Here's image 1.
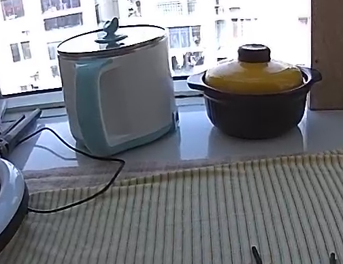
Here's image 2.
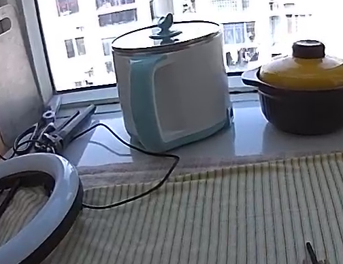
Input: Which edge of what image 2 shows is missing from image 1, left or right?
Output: Left
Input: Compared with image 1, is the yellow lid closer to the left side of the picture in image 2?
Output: No
